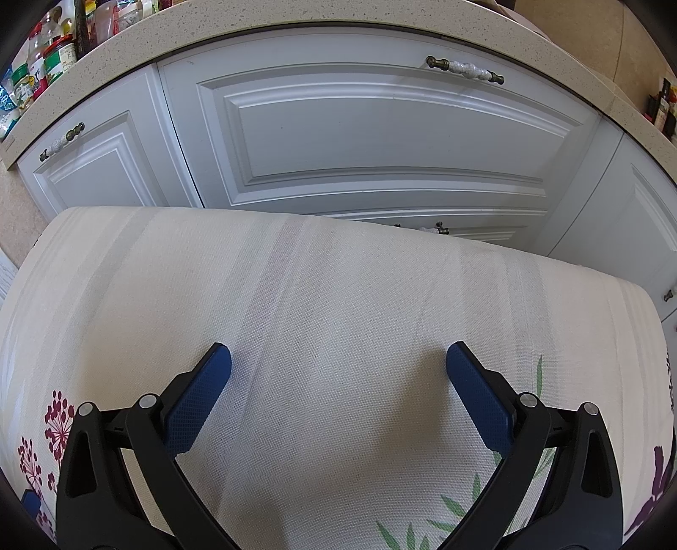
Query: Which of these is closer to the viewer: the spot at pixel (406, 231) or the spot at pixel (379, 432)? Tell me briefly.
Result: Closer: the spot at pixel (379, 432)
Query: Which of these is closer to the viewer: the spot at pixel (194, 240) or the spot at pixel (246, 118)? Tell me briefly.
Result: Closer: the spot at pixel (194, 240)
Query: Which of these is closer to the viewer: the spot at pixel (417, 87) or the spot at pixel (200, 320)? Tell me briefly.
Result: Closer: the spot at pixel (200, 320)
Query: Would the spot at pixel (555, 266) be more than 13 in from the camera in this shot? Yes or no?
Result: No.
